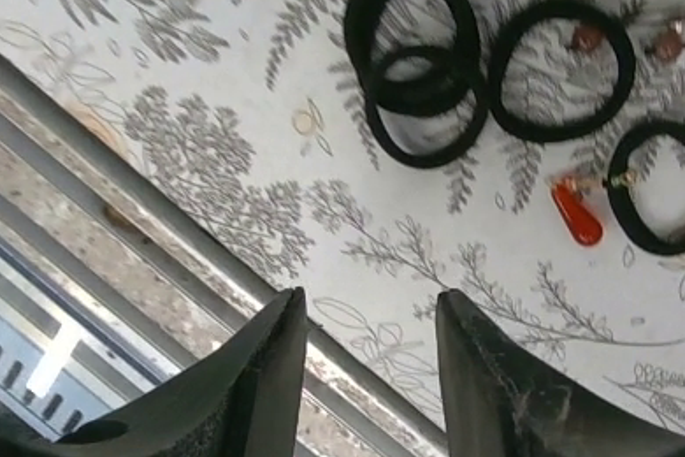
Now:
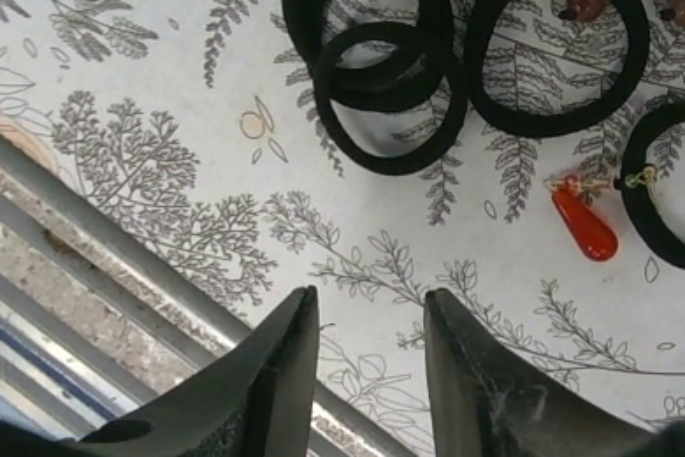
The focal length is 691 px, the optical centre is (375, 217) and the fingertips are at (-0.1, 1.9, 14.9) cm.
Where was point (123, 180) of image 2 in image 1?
[185, 164]
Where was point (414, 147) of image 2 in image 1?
[440, 147]
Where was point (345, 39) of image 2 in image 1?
[392, 57]
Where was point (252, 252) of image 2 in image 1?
[293, 231]
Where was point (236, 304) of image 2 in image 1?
[275, 277]
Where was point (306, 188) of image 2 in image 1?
[345, 178]
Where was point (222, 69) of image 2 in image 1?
[282, 75]
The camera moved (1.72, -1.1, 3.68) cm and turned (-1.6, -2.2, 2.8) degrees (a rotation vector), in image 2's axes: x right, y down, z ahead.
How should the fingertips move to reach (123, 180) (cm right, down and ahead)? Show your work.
In image 1: (185, 164)
Lens distortion: small
Corrected for the turn = (185, 164) rotated by (1.6, 2.2, -2.8) degrees = (210, 154)
Parallax in x = 210 - 123 = 87 px
Pixels from centre = 210 - 375 = -165 px
Depth = (focal length * move right - pixels from centre * move ahead) / parallax = (691 * 1.72 - (-165) * 3.68) / 87 = (1188.52 - (-607.2)) / 87 = 1795.72 / 87 = 20.6 cm
Right of the camera = (x - centre x) * depth / focal length = (123 - 375) * 20.6 / 691 = -7.5 cm
Down from the camera = (y - centre y) * depth / focal length = (180 - 217) * 20.6 / 691 = -1.1 cm
Offset = (right, down, depth) - fingertips = (-7.5, -1.1, 20.6) - (-0.1, 1.9, 14.9) = (-7.4, -3.0, 5.7) cm
Between the fingers? no
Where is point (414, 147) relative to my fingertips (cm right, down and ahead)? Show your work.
In image 1: (440, 147)
Lens distortion: small
Corrected for the turn = (440, 147) rotated by (1.6, 2.2, -2.8) degrees = (463, 123)
Parallax in x = 463 - 414 = 49 px
Pixels from centre = 463 - 375 = 88 px
Depth = (focal length * move right - pixels from centre * move ahead) / parallax = (691 * 1.72 - 88 * 3.68) / 49 = (1188.52 - 323.84) / 49 = 864.68 / 49 = 17.6 cm
Right of the camera = (x - centre x) * depth / focal length = (414 - 375) * 17.6 / 691 = 1.0 cm
Down from the camera = (y - centre y) * depth / focal length = (147 - 217) * 17.6 / 691 = -1.8 cm
Offset = (right, down, depth) - fingertips = (1.0, -1.8, 17.6) - (-0.1, 1.9, 14.9) = (1.1, -3.7, 2.7) cm
Between the fingers? no
